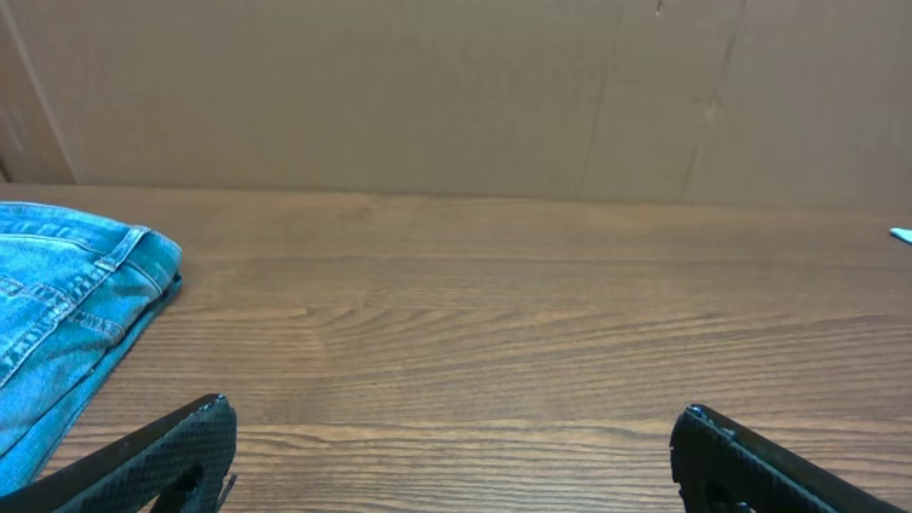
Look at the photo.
side offset the waistband at 36,220 (mm): left: 316
gap fingertips the fabric at 90,278 (mm): 334
the waistband at 36,220 distance to camera (mm): 344
